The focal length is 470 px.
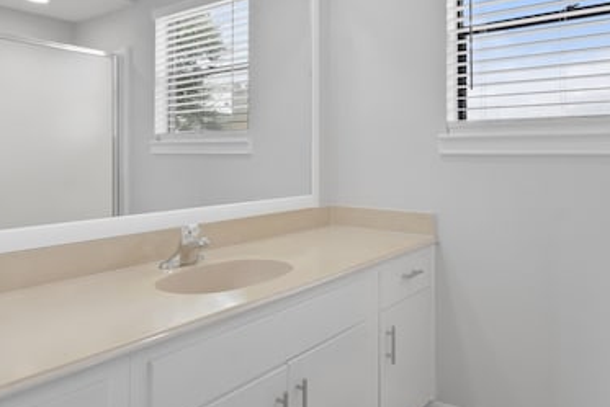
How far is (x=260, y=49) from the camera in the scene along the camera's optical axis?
6.75ft

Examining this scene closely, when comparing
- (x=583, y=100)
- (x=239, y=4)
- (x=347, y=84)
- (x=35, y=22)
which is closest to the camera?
(x=35, y=22)

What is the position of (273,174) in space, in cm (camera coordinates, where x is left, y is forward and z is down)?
(13, 215, -14)

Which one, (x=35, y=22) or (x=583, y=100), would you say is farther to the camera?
(x=583, y=100)

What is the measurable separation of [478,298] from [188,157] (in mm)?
1329

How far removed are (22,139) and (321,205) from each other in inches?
53.0

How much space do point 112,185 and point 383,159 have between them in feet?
3.89

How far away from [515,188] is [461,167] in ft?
0.80

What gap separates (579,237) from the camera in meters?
1.68

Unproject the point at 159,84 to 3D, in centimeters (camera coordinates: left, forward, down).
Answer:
(53, 174, -44)

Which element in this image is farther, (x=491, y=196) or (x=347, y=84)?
(x=347, y=84)

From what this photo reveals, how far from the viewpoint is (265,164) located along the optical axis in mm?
2113

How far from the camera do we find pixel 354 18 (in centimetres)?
224

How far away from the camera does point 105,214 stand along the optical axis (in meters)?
1.60

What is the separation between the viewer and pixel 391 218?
2195 mm

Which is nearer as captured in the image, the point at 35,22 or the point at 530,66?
the point at 35,22

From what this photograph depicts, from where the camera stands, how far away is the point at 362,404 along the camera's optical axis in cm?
167

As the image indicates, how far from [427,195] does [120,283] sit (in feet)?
4.24

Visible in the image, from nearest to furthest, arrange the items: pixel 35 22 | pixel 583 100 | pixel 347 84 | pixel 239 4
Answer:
1. pixel 35 22
2. pixel 583 100
3. pixel 239 4
4. pixel 347 84

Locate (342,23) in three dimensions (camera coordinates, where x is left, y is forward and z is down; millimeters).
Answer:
(-199, 2292, -920)

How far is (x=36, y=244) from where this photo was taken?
4.68ft

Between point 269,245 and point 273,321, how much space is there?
67 centimetres

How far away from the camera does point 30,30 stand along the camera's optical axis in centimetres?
138
